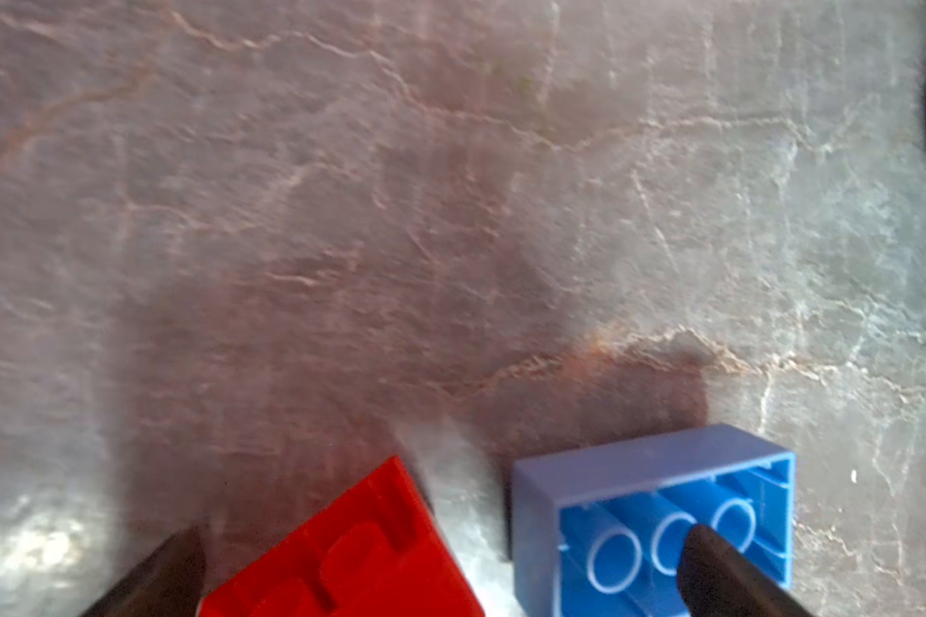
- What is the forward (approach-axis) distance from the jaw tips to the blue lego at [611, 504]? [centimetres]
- 1.4 cm
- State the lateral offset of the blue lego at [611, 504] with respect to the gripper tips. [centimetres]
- 3.9 cm right
